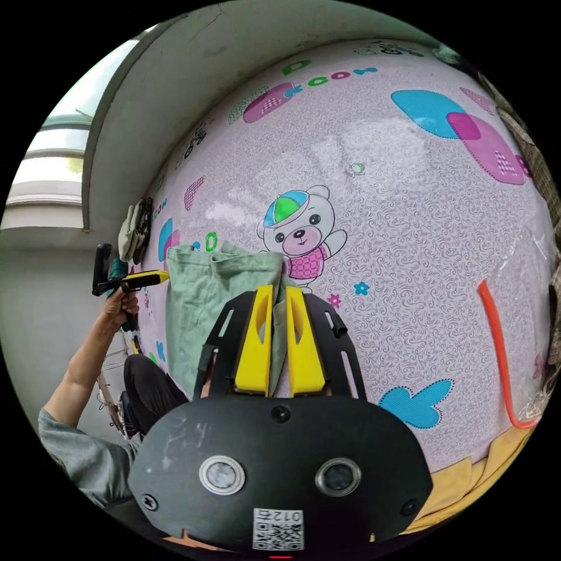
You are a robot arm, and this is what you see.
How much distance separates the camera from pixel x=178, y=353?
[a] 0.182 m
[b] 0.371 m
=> b
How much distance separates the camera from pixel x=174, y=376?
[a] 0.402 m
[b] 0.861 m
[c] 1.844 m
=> a
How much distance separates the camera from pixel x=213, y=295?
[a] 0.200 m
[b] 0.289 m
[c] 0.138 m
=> b
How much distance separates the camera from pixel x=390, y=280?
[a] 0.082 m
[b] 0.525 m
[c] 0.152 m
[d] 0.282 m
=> c
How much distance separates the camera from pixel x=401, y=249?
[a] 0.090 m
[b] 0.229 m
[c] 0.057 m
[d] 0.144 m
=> d
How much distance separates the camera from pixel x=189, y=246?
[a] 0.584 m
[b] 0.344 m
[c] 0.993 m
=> b
